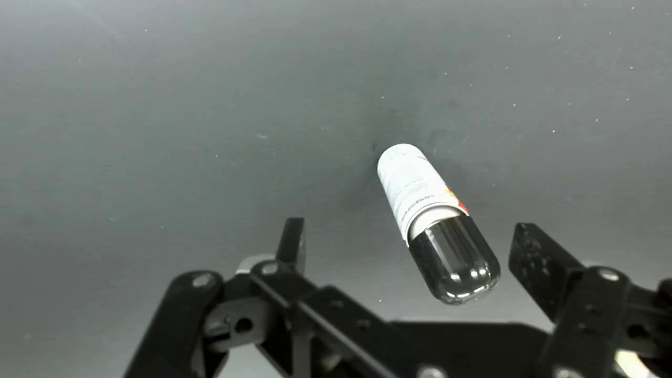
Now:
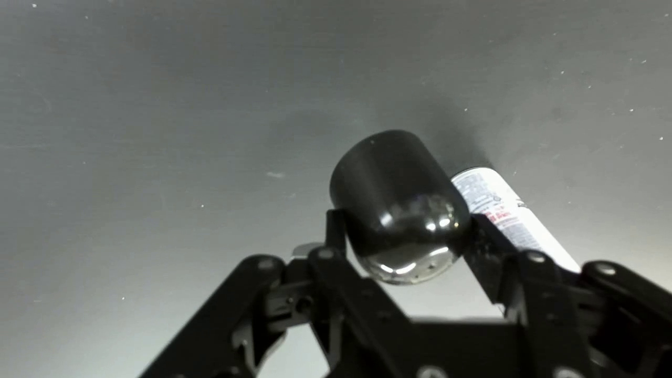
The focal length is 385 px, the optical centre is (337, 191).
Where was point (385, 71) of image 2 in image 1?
[324, 68]
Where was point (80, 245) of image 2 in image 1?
[143, 178]
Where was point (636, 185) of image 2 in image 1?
[552, 173]
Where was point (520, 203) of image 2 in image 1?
[422, 157]
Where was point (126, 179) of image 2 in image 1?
[174, 131]
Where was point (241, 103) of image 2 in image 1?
[240, 85]
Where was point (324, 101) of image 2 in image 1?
[288, 86]
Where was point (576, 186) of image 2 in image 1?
[494, 169]
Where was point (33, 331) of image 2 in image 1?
[105, 247]
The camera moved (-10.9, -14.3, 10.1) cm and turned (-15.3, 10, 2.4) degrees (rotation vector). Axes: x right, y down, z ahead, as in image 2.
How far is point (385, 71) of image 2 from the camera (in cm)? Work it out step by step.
Match in image 1: (324, 68)
Lens distortion: small
Corrected for the turn = (324, 68) rotated by (15.3, -10, -2.4) degrees = (240, -62)
Disparity in x = 240 − 385 = -145 px
Pixels from centre = 240 − 337 = -97 px
Depth = (focal length × move right − pixels from centre × move ahead) / disparity = (385 × (-10.9) − (-97) × 10.1) / (-145) = (-4196.5 − (-979.7)) / (-145) = -3216.8 / (-145) = 22.2 cm
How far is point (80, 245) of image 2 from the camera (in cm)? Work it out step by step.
Match in image 1: (143, 178)
Lens distortion: small
Corrected for the turn = (143, 178) rotated by (15.3, -10, -2.4) degrees = (34, 75)
Disparity in y = 75 − 245 = -170 px
Pixels from centre = 75 − 191 = -116 px
Depth = (focal length × move down − pixels from centre × move ahead) / disparity = (385 × (-14.3) − (-116) × 10.1) / (-170) = (-5505.5 − (-1171.6)) / (-170) = -4333.9 / (-170) = 25.5 cm
